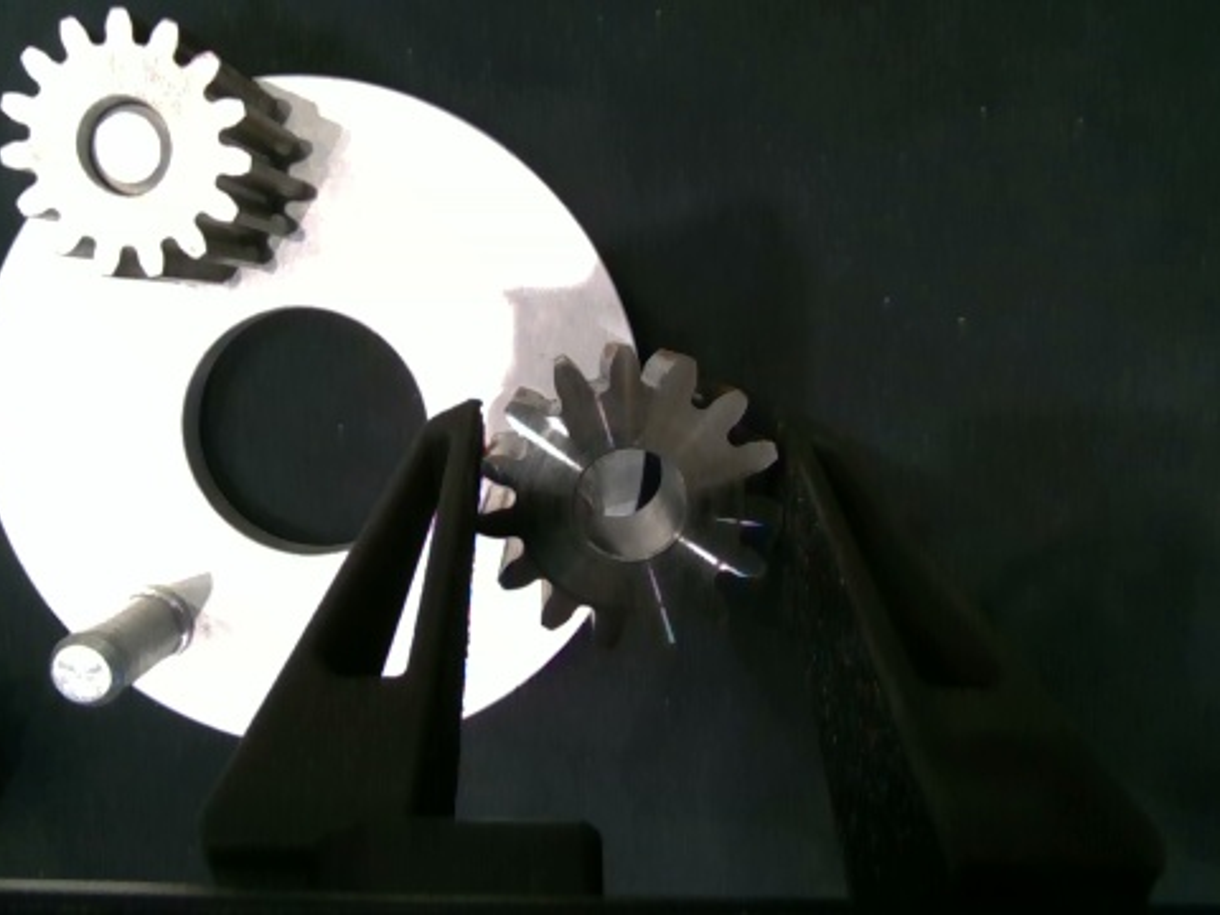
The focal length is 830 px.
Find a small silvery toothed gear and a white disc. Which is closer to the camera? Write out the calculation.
Small silvery toothed gear: at (161, 148), depth ≈ 13.1 cm
White disc: at (438, 250), depth ≈ 15.8 cm
Compare the depths: 13.1 < 15.8
Answer: small silvery toothed gear
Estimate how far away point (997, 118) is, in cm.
15.9
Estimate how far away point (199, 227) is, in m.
0.13
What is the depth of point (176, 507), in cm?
16.8
